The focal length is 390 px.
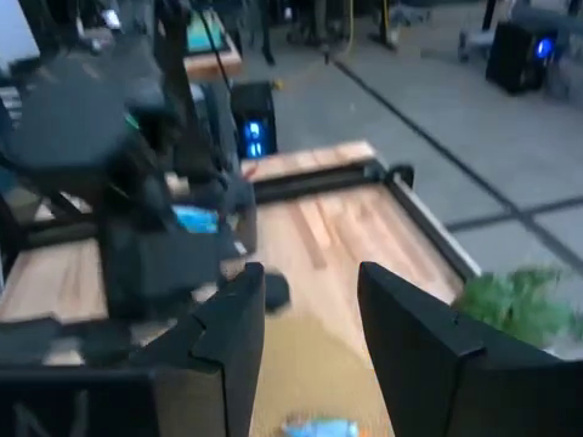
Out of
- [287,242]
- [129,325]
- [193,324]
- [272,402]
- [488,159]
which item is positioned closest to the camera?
[193,324]

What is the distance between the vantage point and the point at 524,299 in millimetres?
418

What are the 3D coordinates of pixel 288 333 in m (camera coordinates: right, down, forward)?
(-0.005, 0.160, 0.553)

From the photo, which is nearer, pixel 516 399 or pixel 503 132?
pixel 516 399

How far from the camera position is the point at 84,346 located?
8.66 inches

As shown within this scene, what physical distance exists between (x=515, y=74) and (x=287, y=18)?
2862 mm

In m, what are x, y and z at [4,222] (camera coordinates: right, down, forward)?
(-0.506, 0.008, 0.677)

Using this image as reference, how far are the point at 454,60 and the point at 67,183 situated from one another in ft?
14.642

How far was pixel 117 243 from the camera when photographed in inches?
9.57

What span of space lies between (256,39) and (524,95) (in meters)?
3.007

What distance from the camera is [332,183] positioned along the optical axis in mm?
819

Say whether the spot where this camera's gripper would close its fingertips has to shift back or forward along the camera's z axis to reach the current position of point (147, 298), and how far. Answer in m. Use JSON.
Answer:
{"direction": "forward", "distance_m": 0.119}

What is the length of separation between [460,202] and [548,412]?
2300mm

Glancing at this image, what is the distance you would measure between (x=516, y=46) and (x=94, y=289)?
3547 mm

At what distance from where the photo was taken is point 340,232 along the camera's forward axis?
2.352 feet

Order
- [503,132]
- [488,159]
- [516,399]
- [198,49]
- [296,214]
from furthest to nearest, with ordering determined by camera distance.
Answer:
[503,132]
[488,159]
[198,49]
[296,214]
[516,399]

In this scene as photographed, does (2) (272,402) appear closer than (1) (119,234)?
No

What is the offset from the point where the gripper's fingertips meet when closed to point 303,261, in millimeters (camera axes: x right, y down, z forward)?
(11, 54, 555)

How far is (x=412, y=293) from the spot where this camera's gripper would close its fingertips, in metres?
0.030

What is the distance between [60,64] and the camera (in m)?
0.214

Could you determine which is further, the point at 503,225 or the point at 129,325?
the point at 503,225

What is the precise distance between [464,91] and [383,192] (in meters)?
3.046

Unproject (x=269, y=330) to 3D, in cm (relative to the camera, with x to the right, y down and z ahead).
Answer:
(-3.2, 15.8, 55.7)

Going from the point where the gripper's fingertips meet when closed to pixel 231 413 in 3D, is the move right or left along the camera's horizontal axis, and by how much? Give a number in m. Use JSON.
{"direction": "left", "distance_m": 0.018}

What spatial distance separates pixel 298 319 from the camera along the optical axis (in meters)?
0.570

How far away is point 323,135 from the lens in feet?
9.433

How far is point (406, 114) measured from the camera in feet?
10.095
